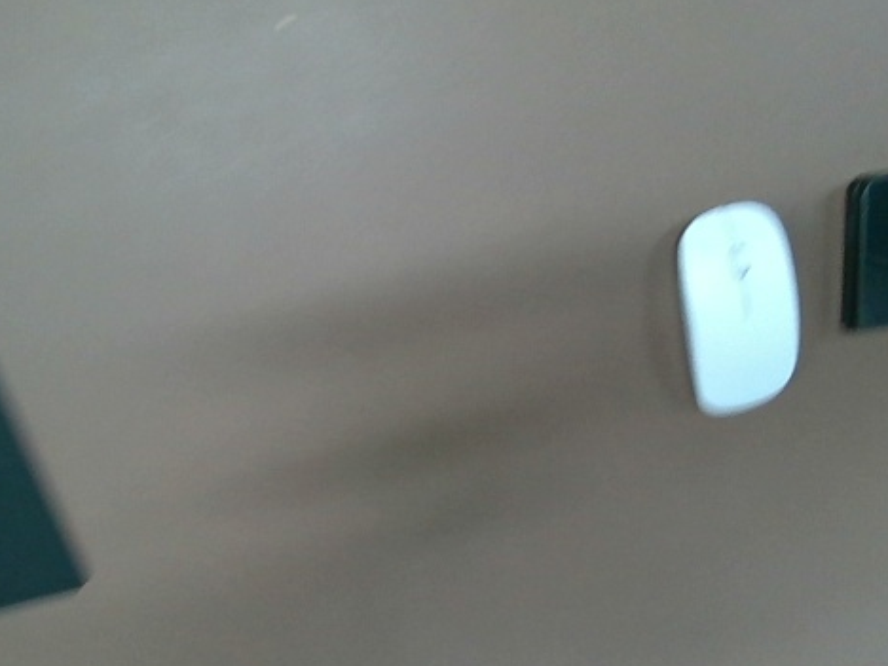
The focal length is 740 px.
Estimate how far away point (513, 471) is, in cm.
43.2
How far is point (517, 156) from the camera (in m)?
0.378
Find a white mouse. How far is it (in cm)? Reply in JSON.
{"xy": [735, 255], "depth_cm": 38.1}
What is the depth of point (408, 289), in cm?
39.4
